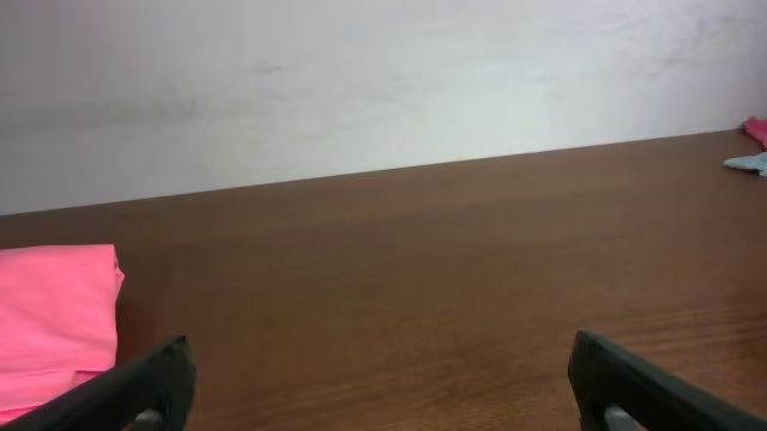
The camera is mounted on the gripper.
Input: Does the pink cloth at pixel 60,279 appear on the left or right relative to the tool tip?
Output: left
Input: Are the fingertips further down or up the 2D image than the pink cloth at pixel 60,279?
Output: down
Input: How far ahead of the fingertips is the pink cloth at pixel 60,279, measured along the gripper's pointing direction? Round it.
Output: 19 cm
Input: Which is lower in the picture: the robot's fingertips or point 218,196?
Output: the robot's fingertips
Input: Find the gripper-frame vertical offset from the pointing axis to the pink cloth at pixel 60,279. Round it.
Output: 12 cm down
